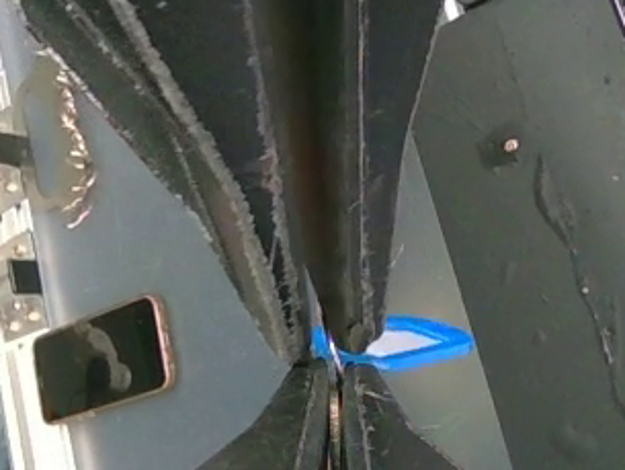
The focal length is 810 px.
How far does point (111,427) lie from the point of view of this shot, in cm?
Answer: 63.1 centimetres
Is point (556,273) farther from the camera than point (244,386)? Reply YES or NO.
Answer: NO
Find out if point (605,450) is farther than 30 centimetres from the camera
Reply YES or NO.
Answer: YES
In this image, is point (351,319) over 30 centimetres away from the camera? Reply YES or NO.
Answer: NO
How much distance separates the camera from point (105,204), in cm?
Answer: 65.3 centimetres
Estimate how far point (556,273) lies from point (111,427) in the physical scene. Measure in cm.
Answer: 37.5 centimetres
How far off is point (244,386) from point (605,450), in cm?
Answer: 24.8 centimetres
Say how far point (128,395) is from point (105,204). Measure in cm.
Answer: 15.3 centimetres
